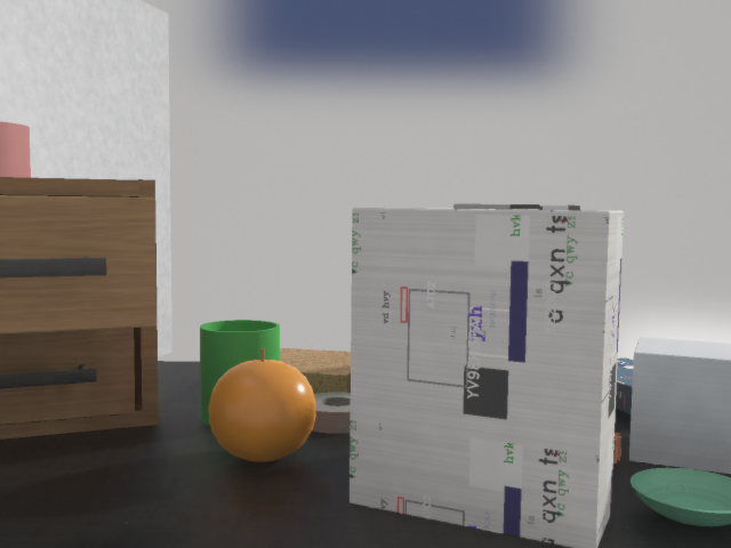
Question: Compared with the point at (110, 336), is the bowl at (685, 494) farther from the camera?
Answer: no

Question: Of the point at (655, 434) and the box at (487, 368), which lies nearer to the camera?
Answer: the box at (487, 368)

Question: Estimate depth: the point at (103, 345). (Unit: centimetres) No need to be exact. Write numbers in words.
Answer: sixty-five centimetres

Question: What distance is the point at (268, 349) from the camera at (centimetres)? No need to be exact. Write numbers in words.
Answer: sixty-nine centimetres

